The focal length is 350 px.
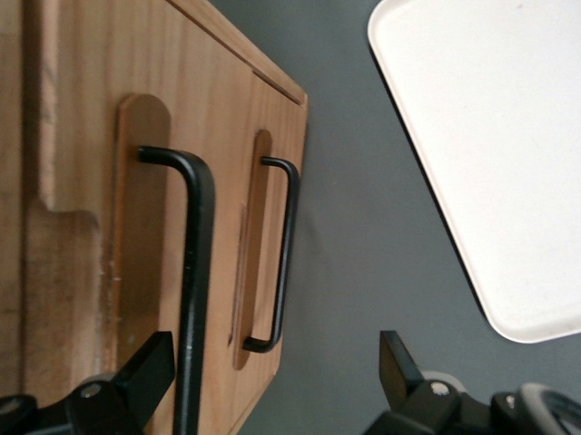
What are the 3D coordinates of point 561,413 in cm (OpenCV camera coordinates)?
(8.2, 6.0, 10.7)

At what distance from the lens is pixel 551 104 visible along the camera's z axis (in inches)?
13.31

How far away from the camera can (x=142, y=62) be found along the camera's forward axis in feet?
0.468

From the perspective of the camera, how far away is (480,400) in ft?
1.272

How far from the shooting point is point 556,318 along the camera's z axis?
14.04 inches

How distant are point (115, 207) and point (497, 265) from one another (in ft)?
1.217

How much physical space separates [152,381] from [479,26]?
0.413 m

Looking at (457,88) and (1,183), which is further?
(457,88)

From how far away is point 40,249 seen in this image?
0.118 metres

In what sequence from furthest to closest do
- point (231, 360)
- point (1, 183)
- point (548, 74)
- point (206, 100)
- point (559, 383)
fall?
point (559, 383)
point (548, 74)
point (231, 360)
point (206, 100)
point (1, 183)

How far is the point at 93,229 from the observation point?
13.3cm

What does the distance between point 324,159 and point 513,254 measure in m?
0.227

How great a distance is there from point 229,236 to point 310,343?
0.830 feet

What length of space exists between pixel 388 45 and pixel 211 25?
246 mm

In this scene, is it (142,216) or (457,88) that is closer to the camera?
(142,216)

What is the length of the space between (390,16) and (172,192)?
1.089 feet

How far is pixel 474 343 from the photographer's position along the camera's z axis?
1.260 feet

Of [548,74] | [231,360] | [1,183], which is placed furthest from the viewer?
[548,74]

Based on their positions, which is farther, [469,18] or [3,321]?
[469,18]

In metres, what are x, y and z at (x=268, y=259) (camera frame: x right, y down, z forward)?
(-0.026, 0.041, 0.348)

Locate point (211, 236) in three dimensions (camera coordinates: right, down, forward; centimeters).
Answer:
(-3.4, 0.7, 14.3)

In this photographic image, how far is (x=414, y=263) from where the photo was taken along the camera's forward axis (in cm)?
39.5

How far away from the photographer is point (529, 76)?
341mm
